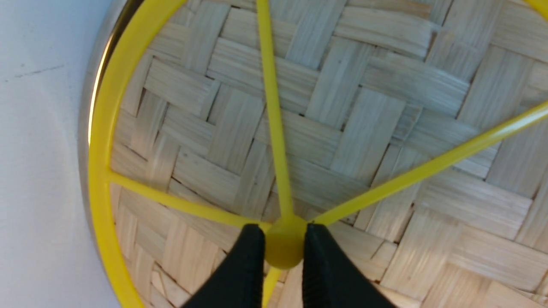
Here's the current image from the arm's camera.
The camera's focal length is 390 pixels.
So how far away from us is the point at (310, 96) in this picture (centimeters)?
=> 11.6 centimeters
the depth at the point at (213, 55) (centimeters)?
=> 12.5 centimeters
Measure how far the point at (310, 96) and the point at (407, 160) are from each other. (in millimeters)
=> 33 millimeters
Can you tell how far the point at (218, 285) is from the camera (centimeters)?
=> 8.2 centimeters
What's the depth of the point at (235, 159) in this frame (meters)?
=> 0.125 meters
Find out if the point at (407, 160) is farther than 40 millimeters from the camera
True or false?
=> true
